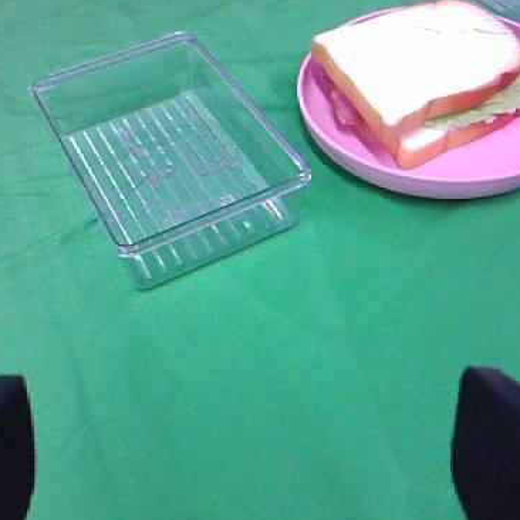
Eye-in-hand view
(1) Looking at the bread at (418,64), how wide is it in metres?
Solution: About 0.133 m
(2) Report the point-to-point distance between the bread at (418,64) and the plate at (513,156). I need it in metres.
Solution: About 0.095 m
